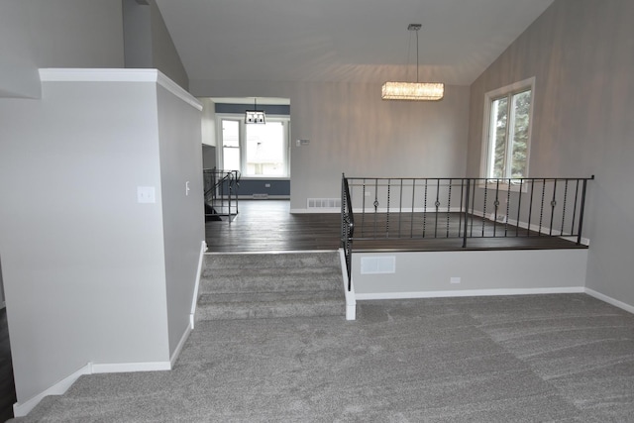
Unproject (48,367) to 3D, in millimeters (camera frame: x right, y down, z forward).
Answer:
(-2048, 1184, 2924)

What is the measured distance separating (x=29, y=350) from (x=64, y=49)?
2.35 meters

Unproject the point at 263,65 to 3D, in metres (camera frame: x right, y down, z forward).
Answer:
(-0.97, -2.62, 6.90)

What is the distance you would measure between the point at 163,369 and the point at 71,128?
6.32ft

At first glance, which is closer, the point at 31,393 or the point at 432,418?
the point at 432,418

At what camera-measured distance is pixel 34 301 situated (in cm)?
287

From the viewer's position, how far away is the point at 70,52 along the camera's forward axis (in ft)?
10.3

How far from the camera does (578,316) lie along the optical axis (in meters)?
3.97

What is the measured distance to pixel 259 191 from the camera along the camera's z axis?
438 inches

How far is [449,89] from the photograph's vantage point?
25.1ft

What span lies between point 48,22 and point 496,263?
16.1ft

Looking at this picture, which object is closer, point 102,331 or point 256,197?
point 102,331

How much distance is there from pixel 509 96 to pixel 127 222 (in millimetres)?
6127

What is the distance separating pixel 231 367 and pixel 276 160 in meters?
8.69

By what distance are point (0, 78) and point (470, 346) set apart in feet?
12.8

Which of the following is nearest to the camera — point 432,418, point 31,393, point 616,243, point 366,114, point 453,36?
point 432,418

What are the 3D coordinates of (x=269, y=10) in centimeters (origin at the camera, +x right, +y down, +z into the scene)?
(-65, -279, 534)

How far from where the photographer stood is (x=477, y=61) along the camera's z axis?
6805 millimetres

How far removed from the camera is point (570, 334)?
355 cm

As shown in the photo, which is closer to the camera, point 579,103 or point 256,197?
point 579,103

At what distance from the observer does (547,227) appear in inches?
214

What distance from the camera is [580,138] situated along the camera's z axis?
4.80 metres

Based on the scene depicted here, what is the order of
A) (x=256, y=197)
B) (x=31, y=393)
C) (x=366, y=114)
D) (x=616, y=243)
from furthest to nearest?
(x=256, y=197) → (x=366, y=114) → (x=616, y=243) → (x=31, y=393)
